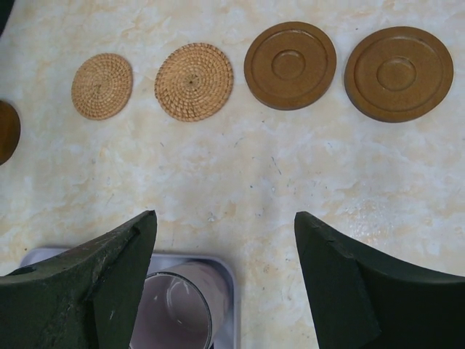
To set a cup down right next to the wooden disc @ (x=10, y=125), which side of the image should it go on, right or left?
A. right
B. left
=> B. left
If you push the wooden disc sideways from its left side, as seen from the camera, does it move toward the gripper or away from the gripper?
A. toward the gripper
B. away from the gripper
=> A. toward the gripper
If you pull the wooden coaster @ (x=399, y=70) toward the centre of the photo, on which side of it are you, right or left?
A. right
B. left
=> B. left
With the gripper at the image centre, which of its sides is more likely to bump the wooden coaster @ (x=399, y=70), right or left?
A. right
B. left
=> A. right
